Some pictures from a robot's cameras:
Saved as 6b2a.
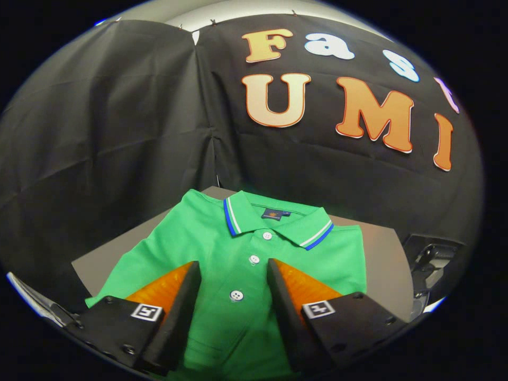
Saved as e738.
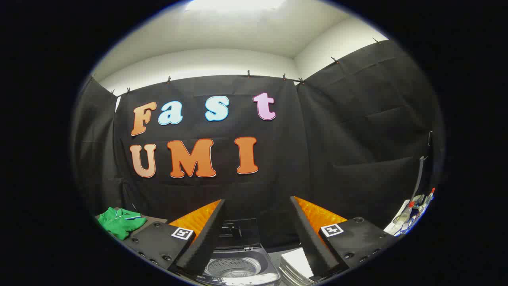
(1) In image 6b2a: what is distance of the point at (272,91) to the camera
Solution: About 28.9 in.
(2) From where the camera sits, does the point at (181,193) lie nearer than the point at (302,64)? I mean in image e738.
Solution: yes
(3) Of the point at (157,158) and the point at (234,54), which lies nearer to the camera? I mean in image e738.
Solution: The point at (157,158), by the look of it.
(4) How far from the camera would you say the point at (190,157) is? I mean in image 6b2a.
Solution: Roughly 35.8 in from the viewpoint.
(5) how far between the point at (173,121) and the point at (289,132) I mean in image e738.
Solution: Close to 39.9 in.
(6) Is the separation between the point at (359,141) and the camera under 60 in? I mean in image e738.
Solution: yes
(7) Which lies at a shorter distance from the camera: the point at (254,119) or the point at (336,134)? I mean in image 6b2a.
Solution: Going with the point at (336,134).
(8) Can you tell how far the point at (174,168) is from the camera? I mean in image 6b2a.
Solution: Looks like 33.1 in.
